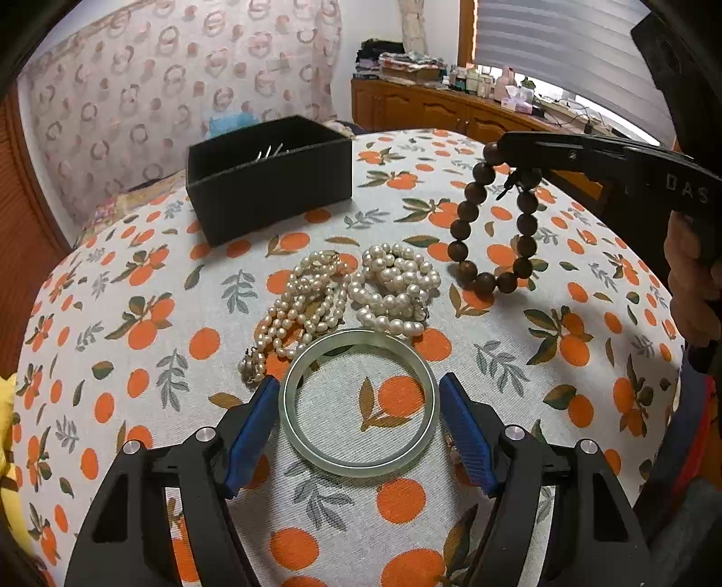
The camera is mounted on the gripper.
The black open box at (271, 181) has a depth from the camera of 0.179 metres.
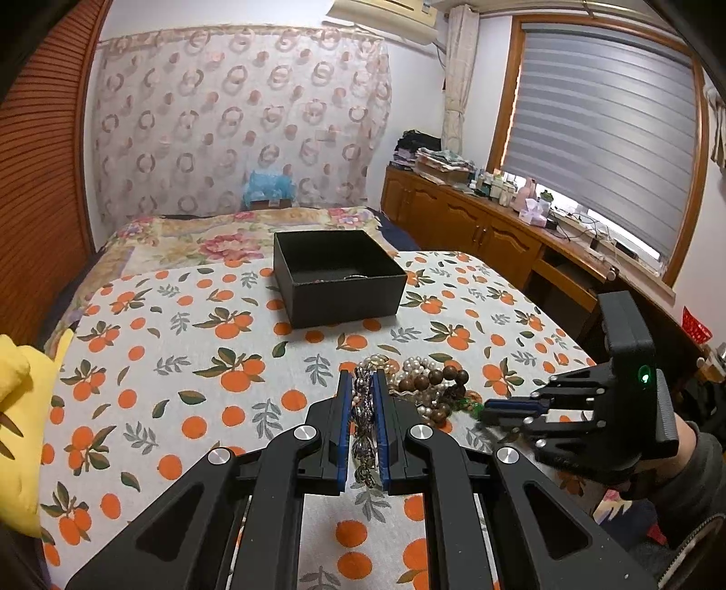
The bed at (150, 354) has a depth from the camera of 0.216 metres.
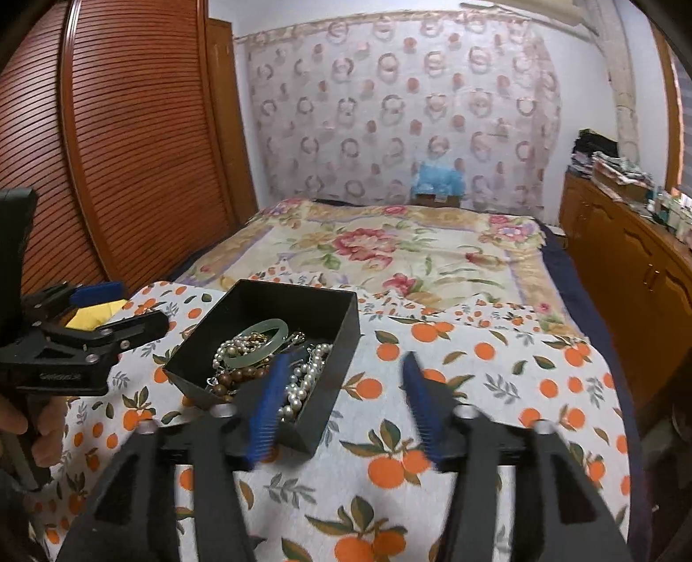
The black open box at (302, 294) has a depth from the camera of 0.248 metres.
